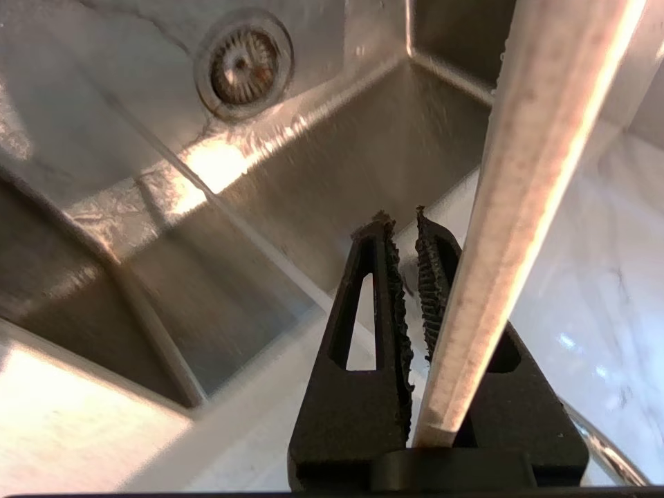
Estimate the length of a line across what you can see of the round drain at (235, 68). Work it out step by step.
True size ≈ 11.2 cm
Edge pixels: (198, 91), (287, 37)
Apparent size = √((287 - 198)² + (91 - 37)²) = 104 px
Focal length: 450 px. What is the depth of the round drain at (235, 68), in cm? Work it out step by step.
Depth = focal length · true size / apparent size = 450 · 11.2 / 104 = 48.5 cm
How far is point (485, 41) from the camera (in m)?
0.52
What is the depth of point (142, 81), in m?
0.40
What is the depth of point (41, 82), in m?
0.35
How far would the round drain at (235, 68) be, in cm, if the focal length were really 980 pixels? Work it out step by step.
Depth = focal length · true size / apparent size = 980 · 11.2 / 104 = 105.5 cm
